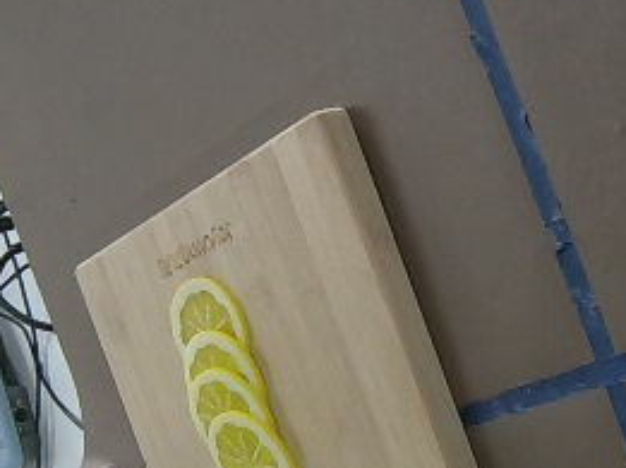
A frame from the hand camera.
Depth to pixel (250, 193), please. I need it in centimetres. 51.9 cm
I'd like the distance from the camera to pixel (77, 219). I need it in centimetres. 67.2 cm
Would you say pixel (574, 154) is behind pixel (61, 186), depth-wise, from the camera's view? No
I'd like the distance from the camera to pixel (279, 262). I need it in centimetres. 51.4 cm
